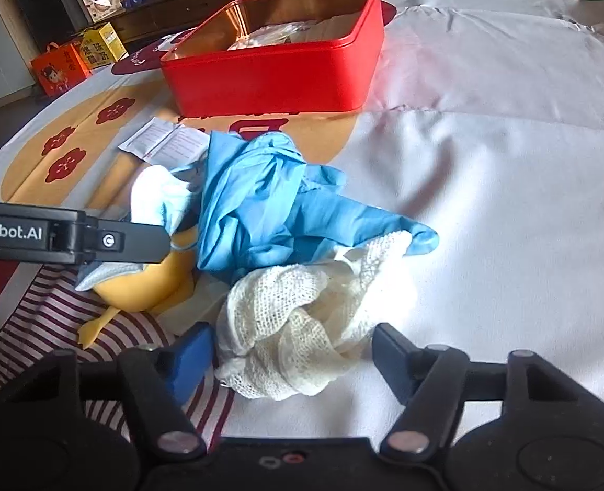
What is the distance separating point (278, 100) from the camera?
304 mm

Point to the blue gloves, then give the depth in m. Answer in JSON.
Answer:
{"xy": [272, 202], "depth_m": 0.183}

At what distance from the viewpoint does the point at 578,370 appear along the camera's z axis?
13.8cm

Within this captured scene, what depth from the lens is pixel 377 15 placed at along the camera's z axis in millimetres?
337

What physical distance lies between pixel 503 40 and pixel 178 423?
44.9 cm

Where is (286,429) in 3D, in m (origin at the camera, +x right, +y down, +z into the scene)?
(-0.007, 0.079, 0.155)

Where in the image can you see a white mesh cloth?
(304,328)

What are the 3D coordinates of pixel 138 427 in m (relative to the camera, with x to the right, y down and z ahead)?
(-0.029, 0.033, 0.061)

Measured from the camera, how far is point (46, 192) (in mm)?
332

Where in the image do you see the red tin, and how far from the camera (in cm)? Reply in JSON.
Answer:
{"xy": [272, 77], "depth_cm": 28.8}

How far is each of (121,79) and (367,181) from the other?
0.436m

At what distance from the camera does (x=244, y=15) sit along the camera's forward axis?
41.9cm

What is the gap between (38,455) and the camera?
0.045 m

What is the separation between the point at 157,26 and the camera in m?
1.721

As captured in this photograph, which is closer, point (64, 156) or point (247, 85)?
point (247, 85)

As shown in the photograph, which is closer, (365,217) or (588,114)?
(365,217)

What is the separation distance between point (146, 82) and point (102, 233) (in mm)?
390

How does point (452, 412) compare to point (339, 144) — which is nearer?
point (452, 412)

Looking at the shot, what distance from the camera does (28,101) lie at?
2220 millimetres

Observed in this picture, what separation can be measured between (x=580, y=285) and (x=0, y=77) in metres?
3.613
